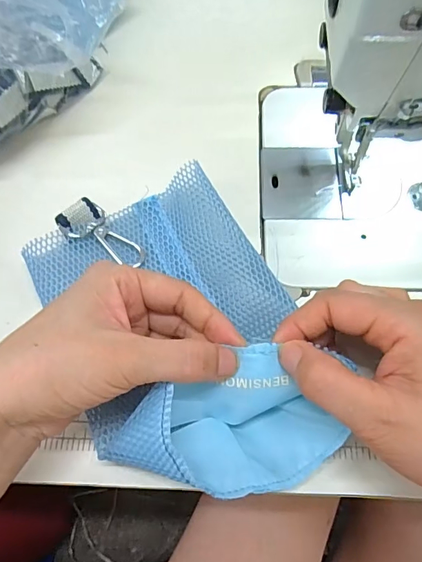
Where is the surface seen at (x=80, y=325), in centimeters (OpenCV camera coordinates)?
(-6.1, 2.1, 19.4)

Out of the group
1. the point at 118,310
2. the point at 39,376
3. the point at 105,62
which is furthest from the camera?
the point at 105,62

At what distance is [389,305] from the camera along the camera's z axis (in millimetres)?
198

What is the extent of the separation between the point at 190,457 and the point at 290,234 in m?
0.162

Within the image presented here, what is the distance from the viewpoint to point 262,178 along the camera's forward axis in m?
0.312

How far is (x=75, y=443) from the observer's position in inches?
9.51

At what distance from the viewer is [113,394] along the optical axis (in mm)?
186

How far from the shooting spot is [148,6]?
371mm

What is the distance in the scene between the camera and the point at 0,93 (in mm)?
291

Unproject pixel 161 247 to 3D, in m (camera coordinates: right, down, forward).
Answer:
(-0.033, -0.023, 0.284)

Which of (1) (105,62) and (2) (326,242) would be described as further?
(1) (105,62)

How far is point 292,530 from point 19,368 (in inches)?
10.86

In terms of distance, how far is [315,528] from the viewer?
35.5 cm

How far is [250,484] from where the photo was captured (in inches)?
8.01

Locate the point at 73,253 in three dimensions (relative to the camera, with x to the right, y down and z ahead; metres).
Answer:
(-0.091, -0.018, 0.277)

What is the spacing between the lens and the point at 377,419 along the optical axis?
0.183 meters

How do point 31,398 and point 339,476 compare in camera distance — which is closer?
point 31,398

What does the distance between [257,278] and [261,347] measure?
6.4cm

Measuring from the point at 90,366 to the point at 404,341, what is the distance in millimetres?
139

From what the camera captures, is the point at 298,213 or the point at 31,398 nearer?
the point at 31,398

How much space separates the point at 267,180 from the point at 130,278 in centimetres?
14.6

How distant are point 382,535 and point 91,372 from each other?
34.9 centimetres

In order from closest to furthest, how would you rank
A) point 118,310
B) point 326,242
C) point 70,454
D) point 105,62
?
1. point 118,310
2. point 70,454
3. point 326,242
4. point 105,62
